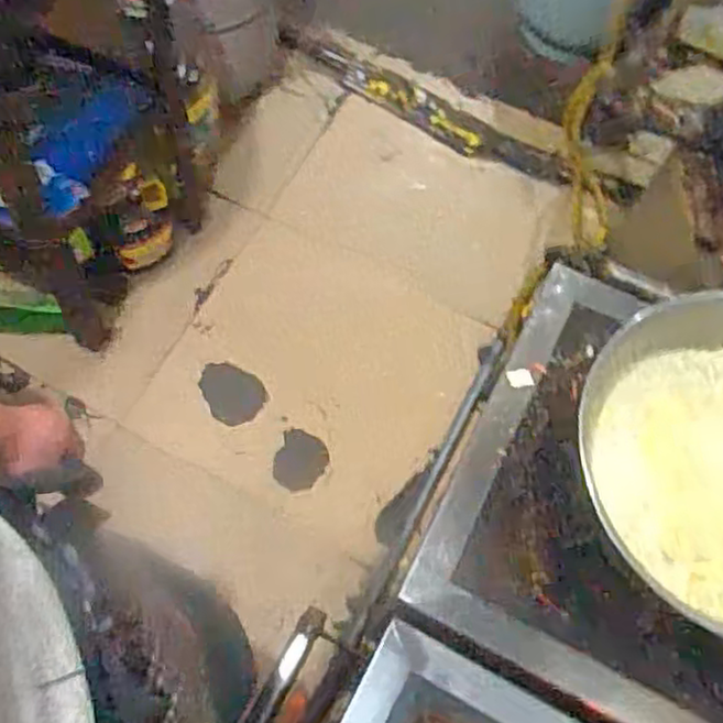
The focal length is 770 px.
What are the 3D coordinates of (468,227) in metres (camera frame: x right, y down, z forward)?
(0.270, -0.344, 2.011)

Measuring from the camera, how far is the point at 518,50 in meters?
2.04

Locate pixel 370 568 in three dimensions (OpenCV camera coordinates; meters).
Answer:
(0.016, 0.420, 1.553)

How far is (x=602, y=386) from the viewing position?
107.5 centimetres

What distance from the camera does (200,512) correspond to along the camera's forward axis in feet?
5.24

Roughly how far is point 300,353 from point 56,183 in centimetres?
64.1

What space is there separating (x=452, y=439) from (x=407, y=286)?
39.6 centimetres

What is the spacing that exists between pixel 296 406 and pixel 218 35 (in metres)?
0.89

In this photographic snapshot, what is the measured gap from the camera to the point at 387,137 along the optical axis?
206.0cm

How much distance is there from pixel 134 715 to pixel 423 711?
755mm

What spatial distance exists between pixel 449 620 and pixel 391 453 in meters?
0.61

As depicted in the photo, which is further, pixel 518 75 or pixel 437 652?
pixel 518 75

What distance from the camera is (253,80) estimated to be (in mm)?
2003

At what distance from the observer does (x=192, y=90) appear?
1607 millimetres

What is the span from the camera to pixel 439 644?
1.07 m

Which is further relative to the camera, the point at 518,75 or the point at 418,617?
the point at 518,75

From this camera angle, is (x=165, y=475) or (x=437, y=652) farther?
(x=165, y=475)

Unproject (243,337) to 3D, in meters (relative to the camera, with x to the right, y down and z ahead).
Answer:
(-0.273, -0.056, 1.750)

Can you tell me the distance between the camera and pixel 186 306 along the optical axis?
175.7cm

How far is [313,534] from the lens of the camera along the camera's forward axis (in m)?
1.59

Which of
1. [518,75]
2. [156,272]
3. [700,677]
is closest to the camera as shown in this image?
[700,677]

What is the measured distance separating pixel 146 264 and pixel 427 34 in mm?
1026

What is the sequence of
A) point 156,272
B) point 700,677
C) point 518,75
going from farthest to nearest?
1. point 518,75
2. point 156,272
3. point 700,677
